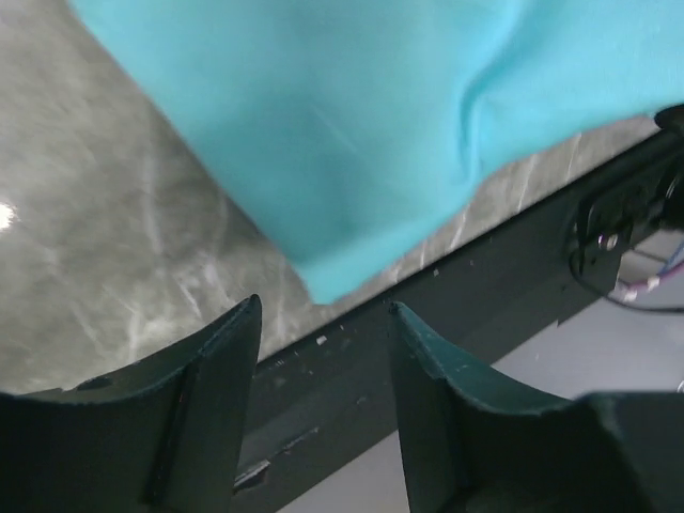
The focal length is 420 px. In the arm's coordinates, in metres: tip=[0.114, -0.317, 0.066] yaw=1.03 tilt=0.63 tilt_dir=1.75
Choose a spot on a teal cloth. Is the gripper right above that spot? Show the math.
Teal cloth: pixel (353, 120)
Where the gripper would land: (269, 247)
Offset right in the picture: about 0.034 m
Offset up in the picture: about 0.056 m
Picture right, in the arm's axes = (cos(yaw), sin(yaw)) = (cos(1.03), sin(1.03)) = (0.515, 0.857)
Picture up, in the arm's axes = (-sin(yaw), cos(yaw)) = (-0.857, 0.515)
Move = offset right * picture right + offset up * picture up = 0.034 * (0.515, 0.857) + 0.056 * (-0.857, 0.515) = (-0.030, 0.058) m
Target = tip + move = (0.114, -0.317) + (-0.030, 0.058) = (0.084, -0.259) m
Length of the move = sqrt((-0.030)^2 + 0.058^2) = 0.065 m
Lined up (within 0.02 m)? 0.065 >= 0.02, so no
